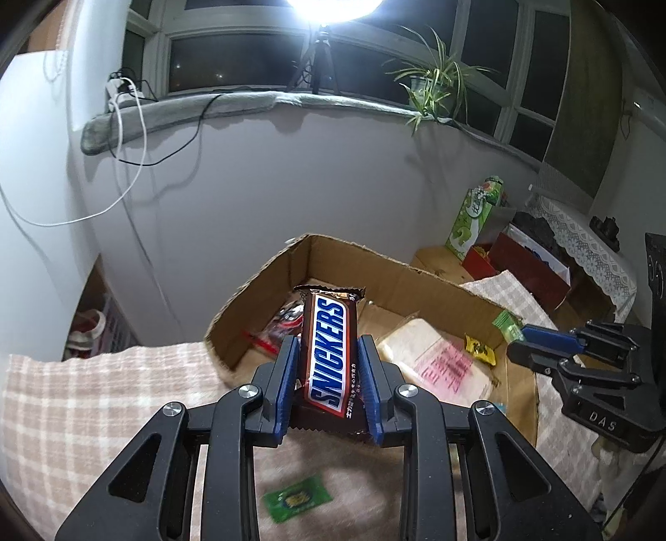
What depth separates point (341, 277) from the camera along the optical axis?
11.01 inches

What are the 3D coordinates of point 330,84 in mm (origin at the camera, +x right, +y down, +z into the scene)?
(4, -439, 465)

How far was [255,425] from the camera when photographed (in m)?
0.067

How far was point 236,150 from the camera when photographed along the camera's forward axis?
0.450 metres

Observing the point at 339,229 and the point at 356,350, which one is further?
the point at 339,229

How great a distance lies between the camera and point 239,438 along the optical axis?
5.7 centimetres

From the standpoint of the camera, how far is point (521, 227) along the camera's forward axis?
749 millimetres

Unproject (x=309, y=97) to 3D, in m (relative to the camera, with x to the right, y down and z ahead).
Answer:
(-0.037, -0.359, 0.420)

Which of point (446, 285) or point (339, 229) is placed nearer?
point (446, 285)

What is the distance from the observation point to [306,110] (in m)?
0.441

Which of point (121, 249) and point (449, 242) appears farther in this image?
point (449, 242)

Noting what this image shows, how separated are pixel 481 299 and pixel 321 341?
7.63 inches

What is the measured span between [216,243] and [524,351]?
2.005 feet

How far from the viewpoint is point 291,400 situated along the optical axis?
3.30 inches

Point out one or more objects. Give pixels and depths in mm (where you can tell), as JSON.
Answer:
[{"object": "potted plant", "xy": [429, 91], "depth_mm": 420}, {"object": "checked tablecloth", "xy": [82, 399]}, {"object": "open cardboard box", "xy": [266, 279], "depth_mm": 219}, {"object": "green packet", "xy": [296, 498]}]

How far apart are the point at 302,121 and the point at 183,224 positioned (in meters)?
0.345

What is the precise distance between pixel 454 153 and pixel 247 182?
577 millimetres

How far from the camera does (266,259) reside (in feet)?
2.143
